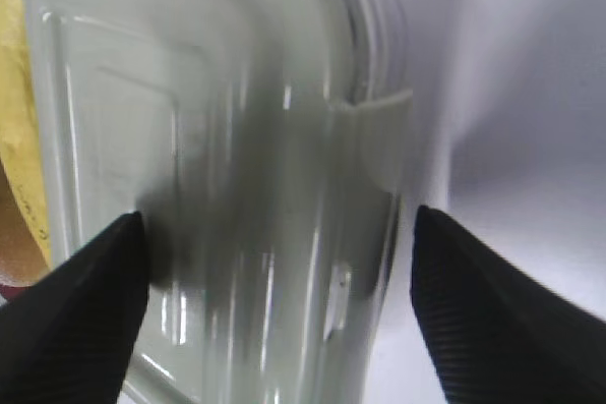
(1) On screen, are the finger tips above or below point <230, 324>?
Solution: Above.
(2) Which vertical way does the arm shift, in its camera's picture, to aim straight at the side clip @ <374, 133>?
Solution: Up.
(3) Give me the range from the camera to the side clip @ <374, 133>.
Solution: 0.090 m.
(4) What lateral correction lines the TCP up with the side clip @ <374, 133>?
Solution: Right by 0.017 m.
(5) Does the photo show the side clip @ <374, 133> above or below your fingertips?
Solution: Above.
